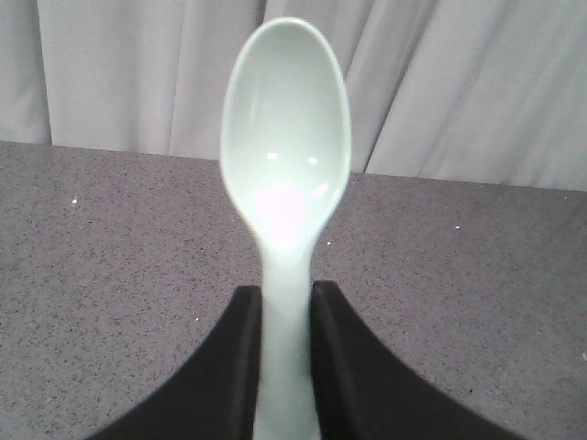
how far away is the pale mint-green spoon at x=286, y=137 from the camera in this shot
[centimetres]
around 13.6 centimetres
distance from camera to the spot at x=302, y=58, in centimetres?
around 13.4 centimetres
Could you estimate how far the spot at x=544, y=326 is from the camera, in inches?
around 23.2 inches
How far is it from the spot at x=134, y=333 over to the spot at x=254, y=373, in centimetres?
around 40.7 centimetres
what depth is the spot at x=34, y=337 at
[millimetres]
around 436 millimetres
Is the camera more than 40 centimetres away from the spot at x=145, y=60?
yes
